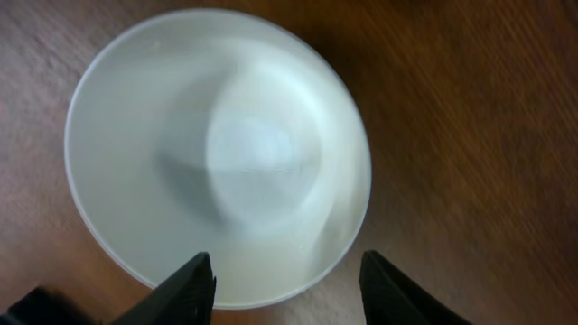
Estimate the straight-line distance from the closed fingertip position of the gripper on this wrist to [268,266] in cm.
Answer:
4.8

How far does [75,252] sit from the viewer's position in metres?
0.18

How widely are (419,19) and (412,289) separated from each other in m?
0.12

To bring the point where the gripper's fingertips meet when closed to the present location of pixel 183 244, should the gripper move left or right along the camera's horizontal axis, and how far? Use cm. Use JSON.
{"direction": "left", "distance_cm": 5.2}

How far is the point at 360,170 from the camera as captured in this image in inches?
4.62

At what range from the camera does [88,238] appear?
18.0 centimetres

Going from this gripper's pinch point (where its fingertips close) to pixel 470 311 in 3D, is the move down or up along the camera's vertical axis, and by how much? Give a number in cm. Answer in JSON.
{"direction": "down", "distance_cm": 5.5}

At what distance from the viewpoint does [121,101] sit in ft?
0.41

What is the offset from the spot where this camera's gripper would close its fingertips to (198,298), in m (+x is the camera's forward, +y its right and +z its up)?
(-0.016, -0.024, -0.003)

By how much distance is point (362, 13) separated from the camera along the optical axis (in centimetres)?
13.6

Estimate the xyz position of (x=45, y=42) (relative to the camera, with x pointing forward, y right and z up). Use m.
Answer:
(0.152, -0.128, 0.063)

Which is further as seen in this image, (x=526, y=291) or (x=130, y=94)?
(x=526, y=291)

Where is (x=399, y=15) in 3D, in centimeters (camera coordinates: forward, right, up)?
(13.5, 5.1, 6.8)

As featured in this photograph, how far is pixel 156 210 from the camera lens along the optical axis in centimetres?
14.7

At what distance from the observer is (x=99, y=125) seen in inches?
4.78

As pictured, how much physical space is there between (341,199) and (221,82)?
0.08 m

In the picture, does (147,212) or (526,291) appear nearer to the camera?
(147,212)

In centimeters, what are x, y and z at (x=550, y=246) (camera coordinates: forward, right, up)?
(15.8, 14.2, -4.5)

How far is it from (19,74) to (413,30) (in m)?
0.20

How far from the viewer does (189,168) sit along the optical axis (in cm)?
15.8

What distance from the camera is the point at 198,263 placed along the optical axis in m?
0.08

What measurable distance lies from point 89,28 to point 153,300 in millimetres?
149

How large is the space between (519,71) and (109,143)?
0.19m

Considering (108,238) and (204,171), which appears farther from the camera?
(204,171)

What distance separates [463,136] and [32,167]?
0.24m
